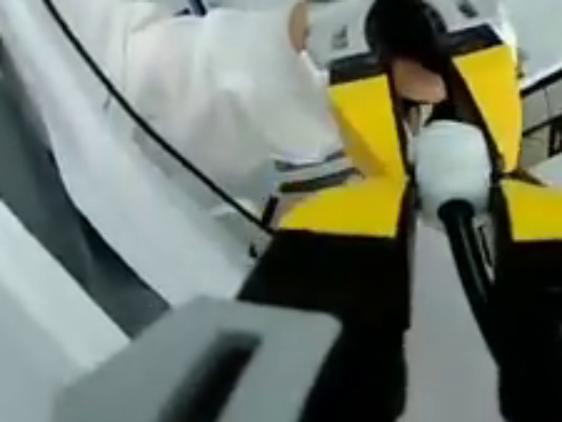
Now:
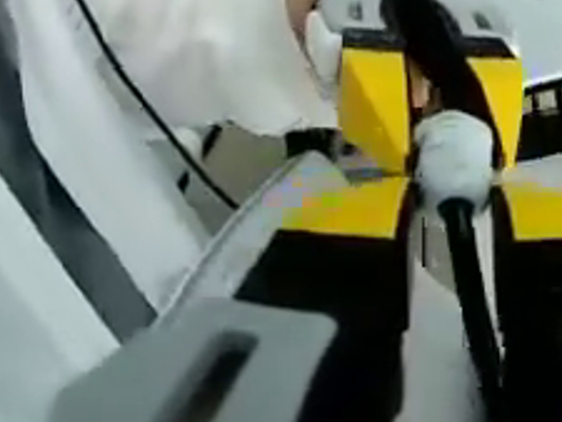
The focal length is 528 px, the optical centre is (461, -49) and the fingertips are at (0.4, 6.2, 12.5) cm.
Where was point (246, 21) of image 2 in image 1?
[259, 61]
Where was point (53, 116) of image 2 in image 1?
[94, 186]
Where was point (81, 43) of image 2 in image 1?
[111, 119]
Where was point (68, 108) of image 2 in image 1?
[108, 179]
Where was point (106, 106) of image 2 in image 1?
[149, 175]
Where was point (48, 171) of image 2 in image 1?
[93, 234]
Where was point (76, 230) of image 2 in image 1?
[127, 289]
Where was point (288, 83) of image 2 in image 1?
[312, 108]
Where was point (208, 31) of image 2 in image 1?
[228, 80]
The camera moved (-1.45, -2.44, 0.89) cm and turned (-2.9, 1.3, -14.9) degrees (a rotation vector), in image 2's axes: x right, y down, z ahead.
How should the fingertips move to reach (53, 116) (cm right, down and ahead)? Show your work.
Match in image 1: (94, 186)
Lens distortion: too large to triangulate
Depth by eye ~ 19.3 cm
Right of the camera ~ -20.1 cm
Down from the camera ~ 8.2 cm
From the fingertips = (right, down, depth) - fingertips = (-20.1, 8.2, 19.3) - (0.4, 6.2, 12.5) = (-20.5, 2.0, 6.8) cm
Between the fingers? no
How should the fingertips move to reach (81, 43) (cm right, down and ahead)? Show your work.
Match in image 1: (111, 119)
Lens distortion: too large to triangulate
Depth by eye ~ 24.1 cm
Right of the camera ~ -21.8 cm
Down from the camera ~ 5.3 cm
From the fingertips = (right, down, depth) - fingertips = (-21.8, 5.3, 24.1) - (0.4, 6.2, 12.5) = (-22.2, -0.9, 11.6) cm
Between the fingers? no
